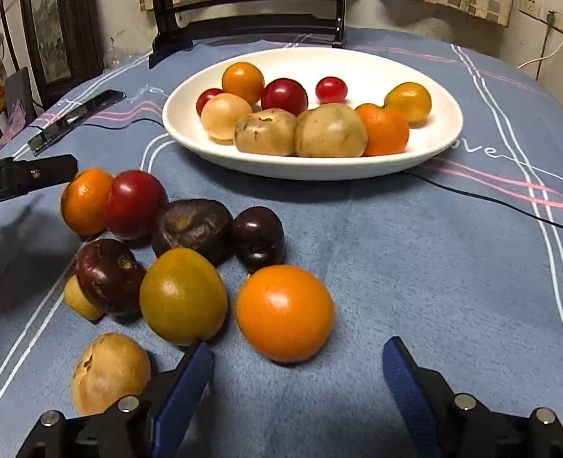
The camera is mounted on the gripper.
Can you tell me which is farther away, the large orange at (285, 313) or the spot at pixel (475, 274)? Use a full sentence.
Ranking the large orange at (285, 313) and the spot at pixel (475, 274) by depth, the farther comes out as the spot at pixel (475, 274).
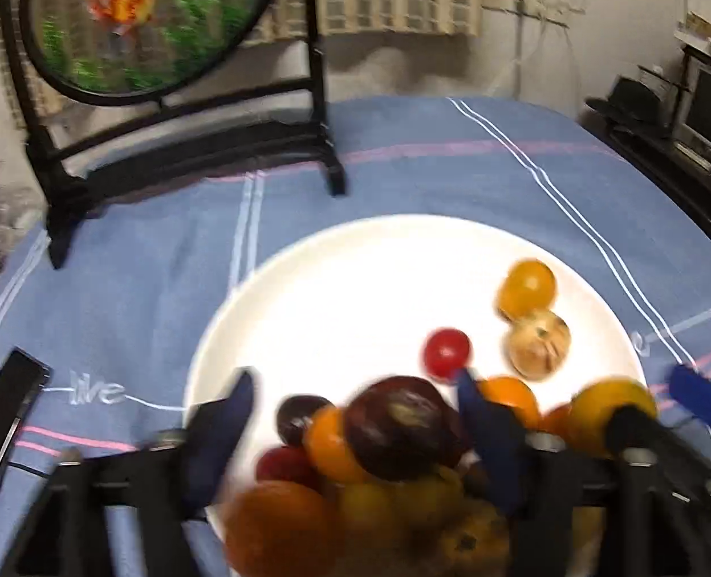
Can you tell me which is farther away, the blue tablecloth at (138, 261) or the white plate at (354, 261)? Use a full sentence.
Ranking the blue tablecloth at (138, 261) and the white plate at (354, 261) by depth, the farther comes out as the blue tablecloth.
